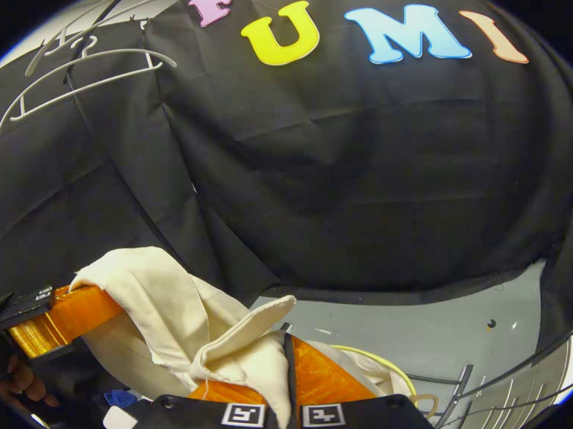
Input: Has the spot at pixel x=392, y=122 got more than 10 inches of space between it and the camera?
Output: yes
Input: the depth at the spot at pixel x=320, y=66 (inches)? Round it. Answer in a sentence.
Output: Relative to the camera, the spot at pixel x=320, y=66 sits at a depth of 23 inches.
Input: Tell me the distance from the viewpoint to the spot at pixel x=468, y=274. (in inches) Round it. Answer in a sentence.
Output: The distance between the lens and the spot at pixel x=468, y=274 is 27 inches.
Input: Tell me by how much the spot at pixel x=301, y=287 is farther from the camera than the spot at pixel x=391, y=198. (in inches) Round it. Answer in a sentence.
Output: How much farther the spot at pixel x=301, y=287 is than the spot at pixel x=391, y=198 from the camera: 15 inches.
